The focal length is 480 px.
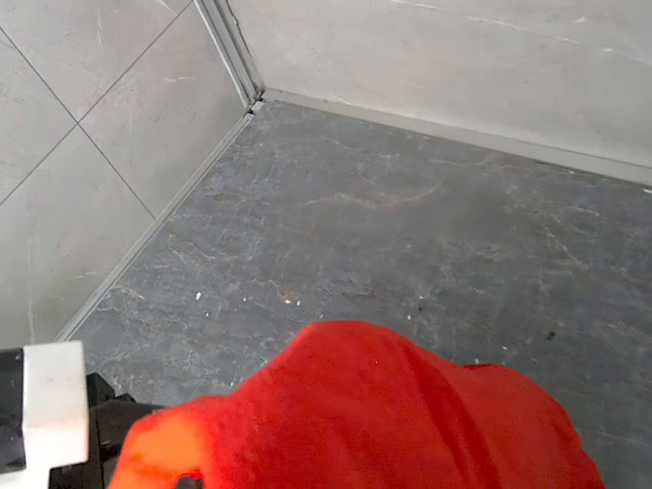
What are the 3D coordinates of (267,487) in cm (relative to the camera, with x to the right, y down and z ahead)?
(-1.1, 3.9, 8.4)

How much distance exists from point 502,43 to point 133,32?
48.6cm

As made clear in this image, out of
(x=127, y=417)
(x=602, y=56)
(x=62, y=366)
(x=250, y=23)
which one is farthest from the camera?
(x=250, y=23)

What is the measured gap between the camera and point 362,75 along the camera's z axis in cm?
70.3

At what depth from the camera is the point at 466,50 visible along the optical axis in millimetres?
578

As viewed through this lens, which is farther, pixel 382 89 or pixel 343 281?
pixel 382 89

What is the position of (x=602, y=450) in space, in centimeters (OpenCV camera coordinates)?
(20.3, 14.8, 43.5)

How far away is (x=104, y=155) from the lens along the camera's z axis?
68.6 cm

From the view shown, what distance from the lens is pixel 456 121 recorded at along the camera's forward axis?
0.670 meters

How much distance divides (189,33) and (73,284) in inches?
16.95

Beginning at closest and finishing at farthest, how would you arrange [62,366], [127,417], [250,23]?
[62,366]
[127,417]
[250,23]

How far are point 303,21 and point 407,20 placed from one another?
166 mm

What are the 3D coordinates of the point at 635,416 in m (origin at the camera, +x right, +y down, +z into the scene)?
(0.228, 0.124, 0.442)

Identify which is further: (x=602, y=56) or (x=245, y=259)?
(x=245, y=259)

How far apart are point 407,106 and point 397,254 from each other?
0.751 feet

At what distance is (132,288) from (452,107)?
0.492 metres

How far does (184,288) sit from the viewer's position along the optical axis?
636mm

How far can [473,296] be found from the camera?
0.528m

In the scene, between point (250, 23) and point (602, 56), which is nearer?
point (602, 56)

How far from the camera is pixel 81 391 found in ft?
0.484

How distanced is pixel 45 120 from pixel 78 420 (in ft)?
1.932

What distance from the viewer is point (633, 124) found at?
21.48 inches

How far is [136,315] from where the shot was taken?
635 mm
